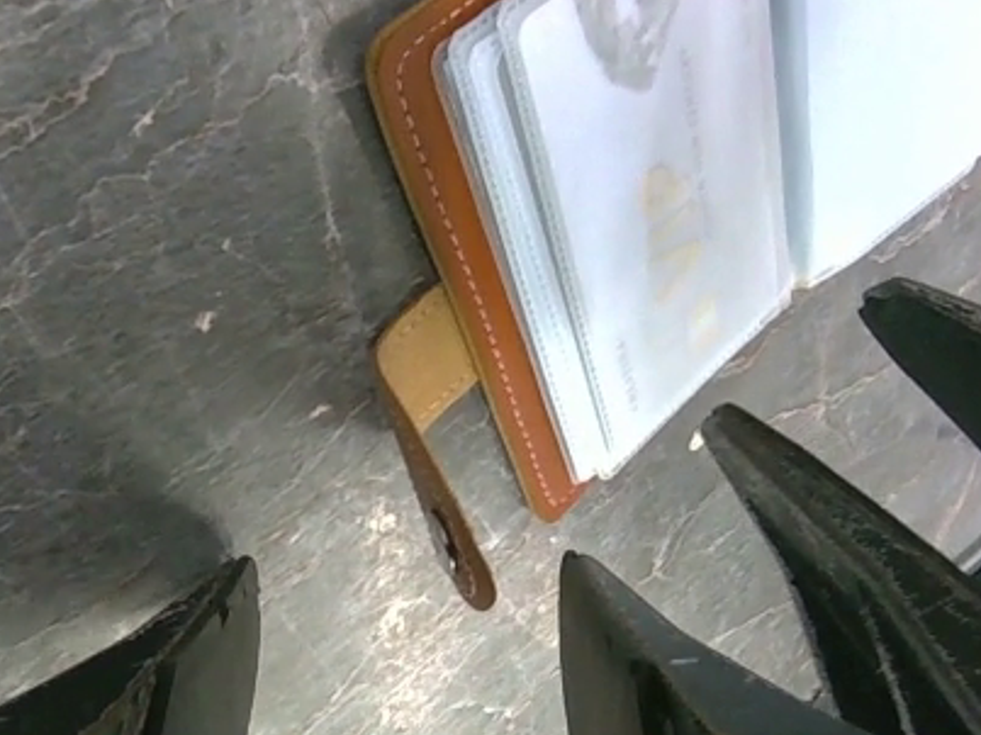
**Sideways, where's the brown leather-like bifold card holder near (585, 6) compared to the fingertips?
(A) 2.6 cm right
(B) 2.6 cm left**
(A)

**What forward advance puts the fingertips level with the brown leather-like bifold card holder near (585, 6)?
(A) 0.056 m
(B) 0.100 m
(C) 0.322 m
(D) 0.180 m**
(A)

